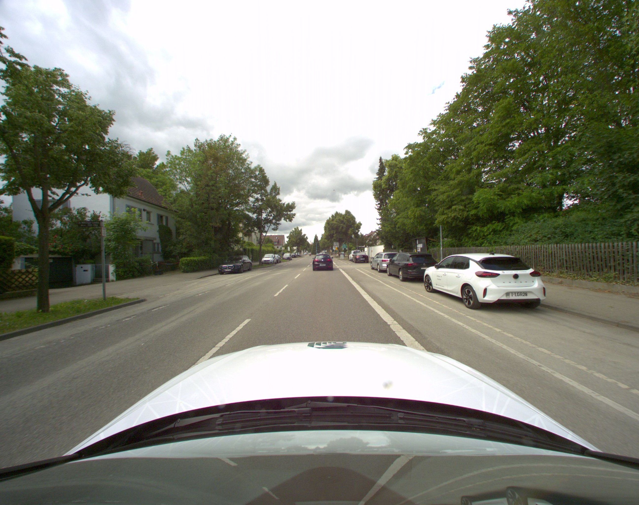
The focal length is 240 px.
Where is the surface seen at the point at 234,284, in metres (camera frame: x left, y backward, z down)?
(4.62, -12.30, 1.72)

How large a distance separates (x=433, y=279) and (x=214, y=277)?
15394 mm

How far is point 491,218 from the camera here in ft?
46.3

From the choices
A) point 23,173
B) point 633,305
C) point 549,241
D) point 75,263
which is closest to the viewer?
point 633,305

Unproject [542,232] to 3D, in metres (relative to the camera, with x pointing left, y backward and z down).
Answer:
(-8.85, -9.68, -0.75)

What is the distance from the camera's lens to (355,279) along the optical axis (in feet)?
43.7

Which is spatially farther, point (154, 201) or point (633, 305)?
point (154, 201)

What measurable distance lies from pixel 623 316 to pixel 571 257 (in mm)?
4433

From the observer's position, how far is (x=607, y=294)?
6.78 meters

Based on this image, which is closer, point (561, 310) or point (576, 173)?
point (561, 310)

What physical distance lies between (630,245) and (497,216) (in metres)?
6.67

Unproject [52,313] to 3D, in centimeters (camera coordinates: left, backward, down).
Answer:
(734, -647, 167)

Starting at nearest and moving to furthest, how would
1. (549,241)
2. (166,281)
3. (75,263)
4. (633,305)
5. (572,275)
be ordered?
1. (633,305)
2. (572,275)
3. (549,241)
4. (166,281)
5. (75,263)

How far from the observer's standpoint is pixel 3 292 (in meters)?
8.62

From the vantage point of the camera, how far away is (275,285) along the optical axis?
37.0 feet

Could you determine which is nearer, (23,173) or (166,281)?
(23,173)

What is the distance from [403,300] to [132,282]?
49.1ft

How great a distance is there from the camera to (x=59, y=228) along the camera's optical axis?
709 inches

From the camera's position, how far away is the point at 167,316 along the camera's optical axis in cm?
617

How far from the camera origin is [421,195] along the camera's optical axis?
20.5 m

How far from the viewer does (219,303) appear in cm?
763

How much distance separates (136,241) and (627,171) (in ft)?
97.3

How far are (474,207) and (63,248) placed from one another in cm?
2582
